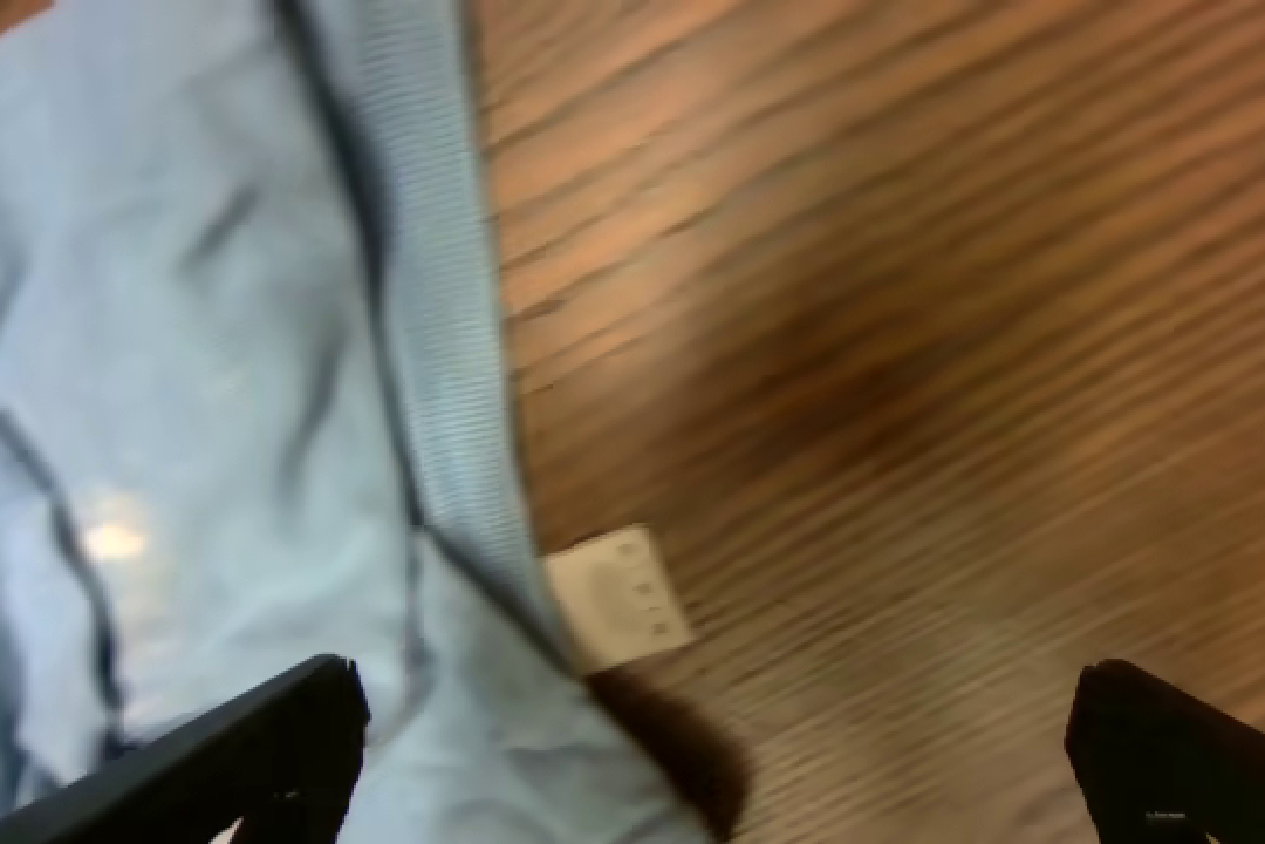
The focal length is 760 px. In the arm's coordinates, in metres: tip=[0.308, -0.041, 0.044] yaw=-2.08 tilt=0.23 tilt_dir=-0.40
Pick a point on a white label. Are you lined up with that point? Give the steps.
White label: pixel (612, 587)
Where the gripper would land: (724, 544)
Gap right in the picture ≈ -0.022 m
Gap up in the picture ≈ -0.009 m
Picture right, in the arm's axes = (cos(yaw), sin(yaw)) = (cos(-2.08), sin(-2.08)) = (-0.487, -0.873)
Picture up, in the arm's axes = (-sin(yaw), cos(yaw)) = (0.873, -0.487)
Move = gap right × picture right + gap up × picture up = -0.022 × (-0.487, -0.873) + (-0.009) × (0.873, -0.487) = (0.003, 0.024) m
Target = tip + move = (0.308, -0.041) + (0.003, 0.024) = (0.311, -0.017) m
Distance to move = √(0.003² + 0.024²) = 0.024 m
Lined up (within 0.02 m)? 0.024 ≥ 0.02, so no
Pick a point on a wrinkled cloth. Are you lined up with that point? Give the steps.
Wrinkled cloth: pixel (212, 542)
Where the gripper would land: (724, 544)
Gap right in the picture ≈ -0.094 m
Gap up in the picture ≈ 0.004 m
Picture right, in the arm's axes = (cos(yaw), sin(yaw)) = (cos(-2.08), sin(-2.08)) = (-0.487, -0.873)
Picture up, in the arm's axes = (-sin(yaw), cos(yaw)) = (0.873, -0.487)
Move = gap right × picture right + gap up × picture up = -0.094 × (-0.487, -0.873) + 0.004 × (0.873, -0.487) = (0.049, 0.080) m
Target = tip + move = (0.308, -0.041) + (0.049, 0.080) = (0.357, 0.039) m
Distance to move = √(0.049² + 0.080²) = 0.094 m
Lined up (within 0.02 m)? 0.094 ≥ 0.02, so no
